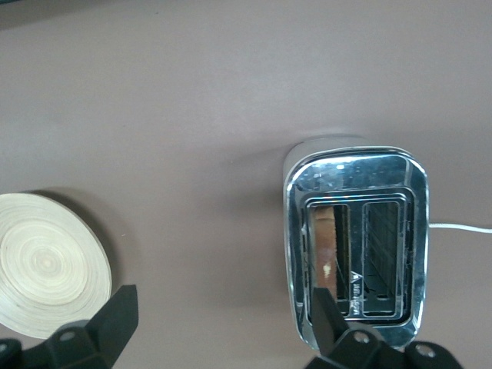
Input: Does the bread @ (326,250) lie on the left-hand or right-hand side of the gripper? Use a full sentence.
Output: Aligning the TCP with the bread @ (326,250) requires a shift to the right.
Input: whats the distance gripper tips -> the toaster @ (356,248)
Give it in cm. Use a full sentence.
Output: Right now, the toaster @ (356,248) is 21.3 centimeters from the gripper tips.
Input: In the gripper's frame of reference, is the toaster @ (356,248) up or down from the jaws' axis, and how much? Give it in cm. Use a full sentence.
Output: The gripper's vertical error to the toaster @ (356,248), expressed in its own frame, is 3.0 centimeters down.
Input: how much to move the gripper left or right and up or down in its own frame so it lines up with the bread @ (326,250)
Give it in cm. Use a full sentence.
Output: To line the gripper up with the bread @ (326,250) in its own frame, it should move 10.0 centimeters right and 3.3 centimeters down.
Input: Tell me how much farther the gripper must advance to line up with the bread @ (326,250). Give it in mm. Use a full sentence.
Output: Depth-wise, along the approach, the bread @ (326,250) lies in front of the fingers by 165 millimeters.
